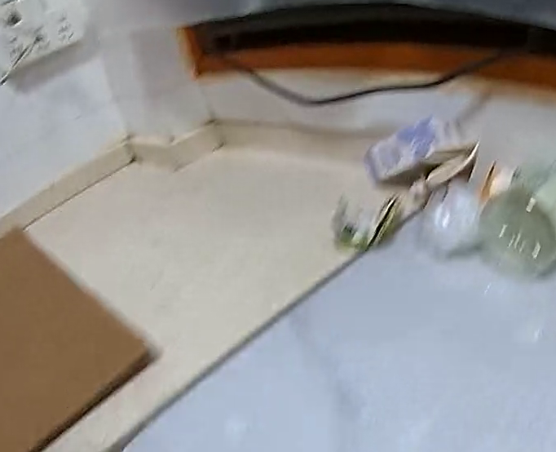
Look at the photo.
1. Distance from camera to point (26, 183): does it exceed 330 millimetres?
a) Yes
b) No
a)
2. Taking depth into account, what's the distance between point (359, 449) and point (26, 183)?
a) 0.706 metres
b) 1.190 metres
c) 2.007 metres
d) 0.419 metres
a)
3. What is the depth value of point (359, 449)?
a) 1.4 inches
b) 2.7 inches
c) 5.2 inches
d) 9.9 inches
d)
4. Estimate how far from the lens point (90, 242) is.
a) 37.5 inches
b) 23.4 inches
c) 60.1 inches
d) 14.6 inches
b)
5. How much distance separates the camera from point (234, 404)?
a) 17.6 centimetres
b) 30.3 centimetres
b)
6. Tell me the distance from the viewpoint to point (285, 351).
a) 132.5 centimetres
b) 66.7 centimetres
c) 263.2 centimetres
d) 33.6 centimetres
d)
